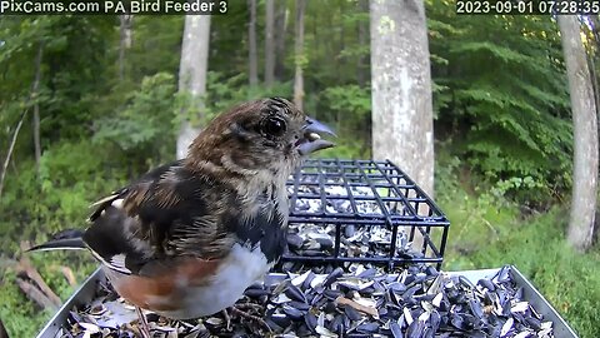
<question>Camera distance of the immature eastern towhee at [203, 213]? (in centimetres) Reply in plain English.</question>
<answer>In camera coordinates, the immature eastern towhee at [203, 213] has a depth of 43.2 centimetres.</answer>
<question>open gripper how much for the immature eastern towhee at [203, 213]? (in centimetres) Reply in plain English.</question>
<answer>In reality, the immature eastern towhee at [203, 213] is 7.1 centimetres wide.</answer>
